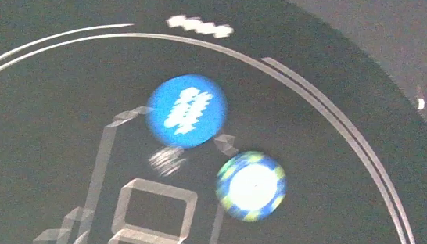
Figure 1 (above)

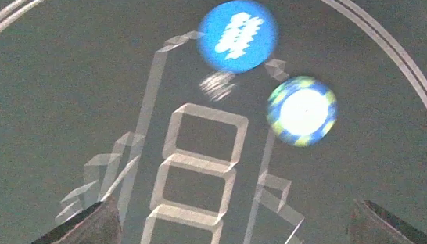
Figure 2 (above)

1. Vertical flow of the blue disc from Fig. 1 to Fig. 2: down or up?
up
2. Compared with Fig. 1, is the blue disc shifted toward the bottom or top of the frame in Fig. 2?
top
